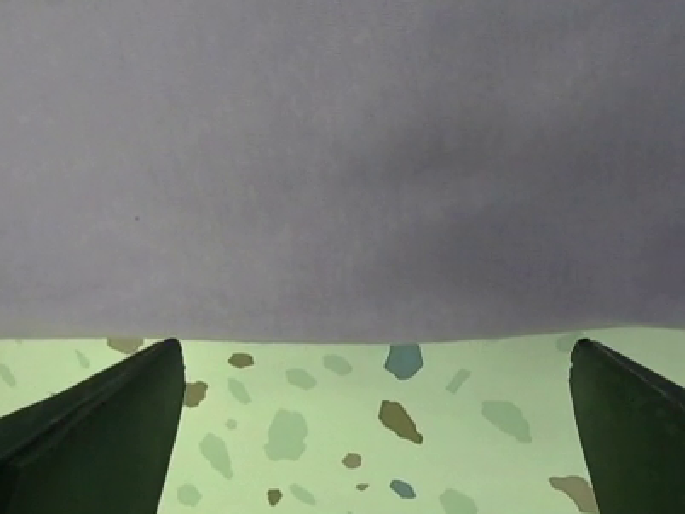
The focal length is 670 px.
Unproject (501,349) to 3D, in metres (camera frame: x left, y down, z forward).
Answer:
(-0.048, 0.028, 0.197)

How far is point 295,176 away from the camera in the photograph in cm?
19.6

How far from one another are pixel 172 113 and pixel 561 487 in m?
0.17

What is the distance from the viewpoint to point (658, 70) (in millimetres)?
150

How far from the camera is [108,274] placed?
24.0 centimetres

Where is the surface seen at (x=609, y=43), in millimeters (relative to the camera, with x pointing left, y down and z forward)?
(-61, -49, 151)

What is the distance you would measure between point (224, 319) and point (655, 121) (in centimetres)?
14.7

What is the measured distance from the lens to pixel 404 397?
0.714 feet

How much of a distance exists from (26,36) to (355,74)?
105 mm

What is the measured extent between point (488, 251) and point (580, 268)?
2.5cm

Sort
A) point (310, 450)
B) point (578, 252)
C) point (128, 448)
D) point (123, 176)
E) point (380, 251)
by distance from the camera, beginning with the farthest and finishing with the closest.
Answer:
point (310, 450) > point (123, 176) > point (380, 251) > point (578, 252) > point (128, 448)

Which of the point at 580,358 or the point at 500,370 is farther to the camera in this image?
the point at 500,370

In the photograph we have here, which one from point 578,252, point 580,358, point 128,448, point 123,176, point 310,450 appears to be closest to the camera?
point 128,448

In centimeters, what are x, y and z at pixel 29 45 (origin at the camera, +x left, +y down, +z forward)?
(9.4, -6.4, 20.9)

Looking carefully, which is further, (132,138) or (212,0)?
(132,138)

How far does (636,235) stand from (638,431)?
75mm

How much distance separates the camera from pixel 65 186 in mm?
229

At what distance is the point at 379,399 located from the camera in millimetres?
222

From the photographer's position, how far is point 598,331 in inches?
7.23

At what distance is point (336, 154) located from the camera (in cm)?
18.8

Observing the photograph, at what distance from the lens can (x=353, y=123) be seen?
0.599 ft

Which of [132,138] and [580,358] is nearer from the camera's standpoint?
[580,358]

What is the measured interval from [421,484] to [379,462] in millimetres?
17
